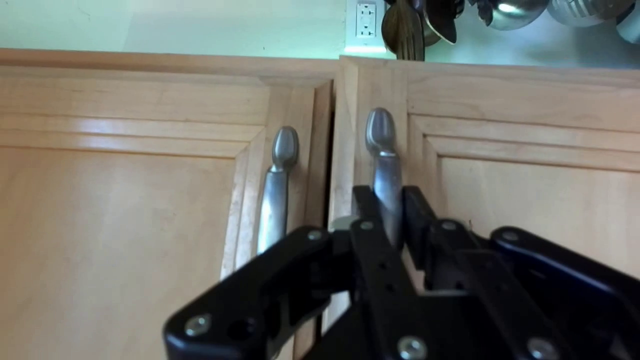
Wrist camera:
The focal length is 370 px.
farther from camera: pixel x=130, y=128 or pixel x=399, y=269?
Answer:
Pixel x=130, y=128.
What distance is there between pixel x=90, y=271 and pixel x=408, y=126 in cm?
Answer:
20.3cm.
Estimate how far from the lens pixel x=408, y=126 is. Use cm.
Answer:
20.9cm.
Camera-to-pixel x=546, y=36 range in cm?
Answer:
61.2cm.
